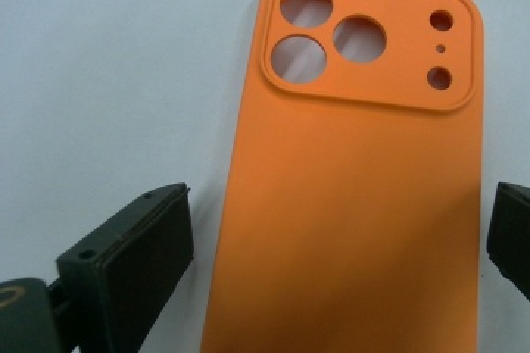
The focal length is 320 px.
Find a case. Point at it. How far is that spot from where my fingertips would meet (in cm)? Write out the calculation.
Where the fingertips would meet: pixel (335, 194), depth ≈ 11.2 cm
Case: pixel (355, 199), depth ≈ 9.3 cm
Forward = object depth - fingertip depth = 9.3 - 11.2 = -1.9 cm
Right of the fingertips ≈ 0.4 cm
Down from the fingertips ≈ 0.0 cm
Straight-line distance = sqrt(forward^2 + right^2 + down^2) = sqrt((-1.9)^2 + 0.4^2 + 0.0^2) = 1.9 cm
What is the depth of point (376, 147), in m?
0.096
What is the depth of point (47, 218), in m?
0.099
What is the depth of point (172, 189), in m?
0.081
